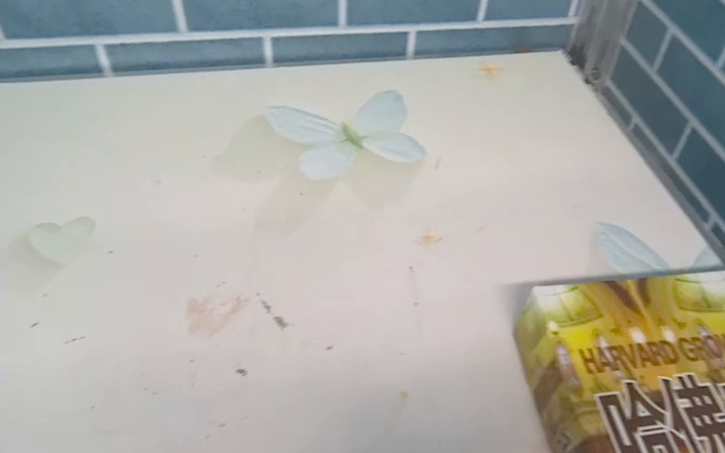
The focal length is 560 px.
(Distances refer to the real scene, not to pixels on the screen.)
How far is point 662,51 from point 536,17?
0.119 metres

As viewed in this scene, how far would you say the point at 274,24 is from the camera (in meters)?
0.485

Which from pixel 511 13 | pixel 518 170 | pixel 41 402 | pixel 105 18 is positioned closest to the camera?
pixel 41 402

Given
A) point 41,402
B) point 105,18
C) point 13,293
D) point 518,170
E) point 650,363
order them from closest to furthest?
point 650,363, point 41,402, point 13,293, point 518,170, point 105,18

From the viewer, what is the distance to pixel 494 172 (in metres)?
0.399

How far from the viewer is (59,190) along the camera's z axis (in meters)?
0.372

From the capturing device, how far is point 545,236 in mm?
359

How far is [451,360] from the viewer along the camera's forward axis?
0.296 m

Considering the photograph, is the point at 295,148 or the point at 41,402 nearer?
the point at 41,402

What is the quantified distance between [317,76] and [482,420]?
0.957 ft

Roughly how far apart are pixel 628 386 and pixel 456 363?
0.288 ft

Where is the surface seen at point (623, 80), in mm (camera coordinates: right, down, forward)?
(241, -124, 502)

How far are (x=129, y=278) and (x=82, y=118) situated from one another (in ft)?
0.474

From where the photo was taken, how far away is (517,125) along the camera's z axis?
43.3cm

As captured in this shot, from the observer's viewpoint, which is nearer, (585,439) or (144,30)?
(585,439)

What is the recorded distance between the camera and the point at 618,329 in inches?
10.34

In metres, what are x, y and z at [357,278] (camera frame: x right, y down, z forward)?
(-0.001, 0.029, 0.333)

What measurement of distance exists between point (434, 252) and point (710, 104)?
0.253m

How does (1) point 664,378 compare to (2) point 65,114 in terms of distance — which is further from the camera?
(2) point 65,114

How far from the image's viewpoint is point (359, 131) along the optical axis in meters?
0.423

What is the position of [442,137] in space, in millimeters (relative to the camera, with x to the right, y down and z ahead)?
(63, -60, 422)

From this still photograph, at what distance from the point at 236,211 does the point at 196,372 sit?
0.109 m

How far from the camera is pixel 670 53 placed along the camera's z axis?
44.9 centimetres
